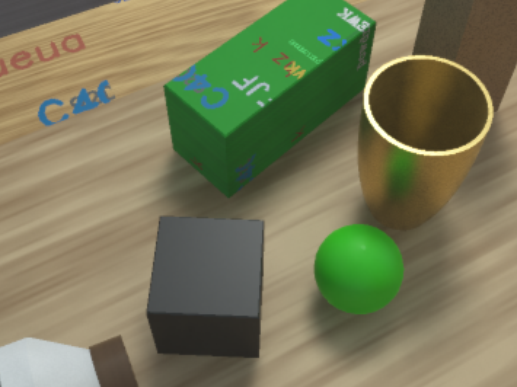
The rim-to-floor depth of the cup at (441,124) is 7.5 cm.
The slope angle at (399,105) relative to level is 86°.
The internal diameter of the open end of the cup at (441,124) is 5.0 cm.
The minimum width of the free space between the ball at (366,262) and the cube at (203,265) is 2.3 cm.
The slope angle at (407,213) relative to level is 80°.
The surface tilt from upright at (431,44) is 0°.
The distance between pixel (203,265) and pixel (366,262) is 6.9 cm.
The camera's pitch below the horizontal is 58°.
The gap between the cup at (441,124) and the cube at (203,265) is 5.2 cm.
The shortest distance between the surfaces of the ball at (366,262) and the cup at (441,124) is 1.1 cm.
